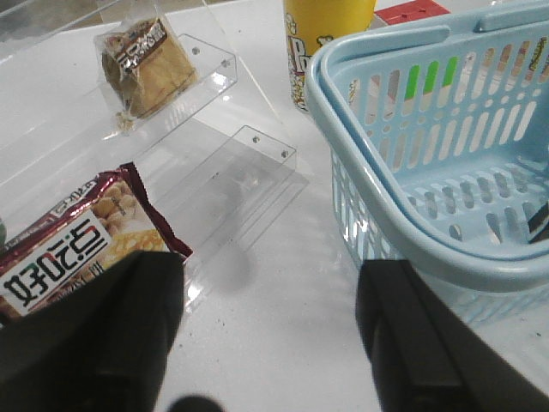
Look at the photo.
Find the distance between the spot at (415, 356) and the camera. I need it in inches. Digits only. 3.0
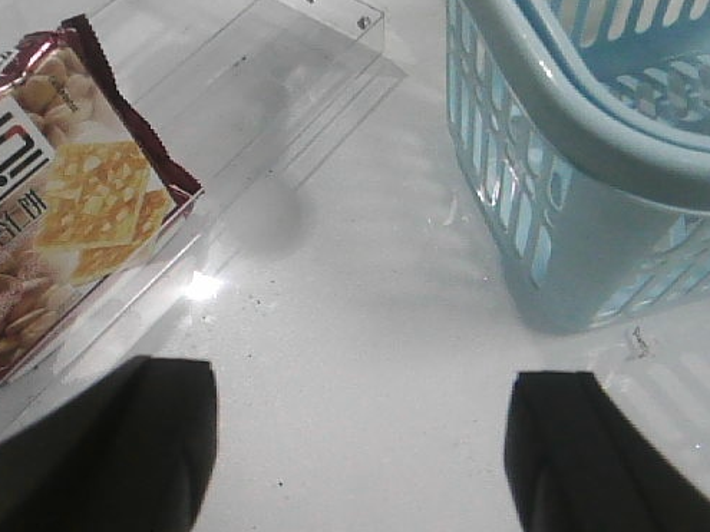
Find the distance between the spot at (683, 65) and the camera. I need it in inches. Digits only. 17.9
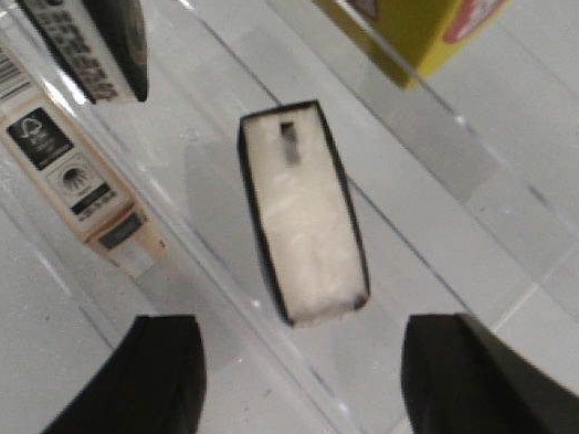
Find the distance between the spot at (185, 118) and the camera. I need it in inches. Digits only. 11.7
